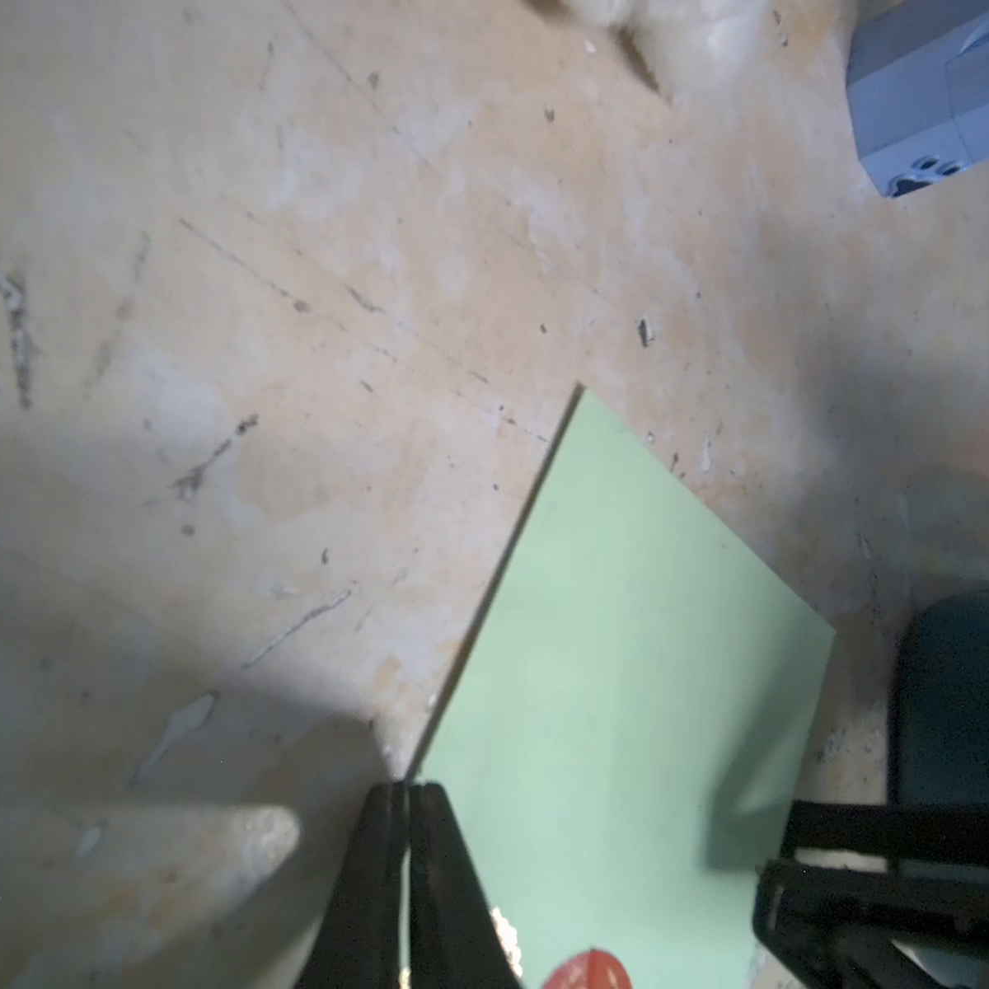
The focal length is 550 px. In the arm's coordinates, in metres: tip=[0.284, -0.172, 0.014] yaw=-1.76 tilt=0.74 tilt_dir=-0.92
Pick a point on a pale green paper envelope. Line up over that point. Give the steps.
Pale green paper envelope: pixel (628, 715)
Where the gripper would land: (403, 800)
Gap right in the image ≈ 0.060 m
Gap up in the image ≈ 0.004 m
Image right, in the arm's axes = (cos(yaw), sin(yaw)) = (cos(-1.76), sin(-1.76)) = (-0.188, -0.982)
Image up, in the arm's axes = (-sin(yaw), cos(yaw)) = (0.982, -0.188)
Move = gap right × image right + gap up × image up = 0.060 × (-0.188, -0.982) + 0.004 × (0.982, -0.188) = (-0.007, -0.060) m
Goal = tip + move = (0.284, -0.172) + (-0.007, -0.060) = (0.277, -0.232) m
Distance to move = √((-0.007)² + (-0.060)²) = 0.060 m
Lined up before the move (within 0.02 m)? 0.060 ≥ 0.02, so no
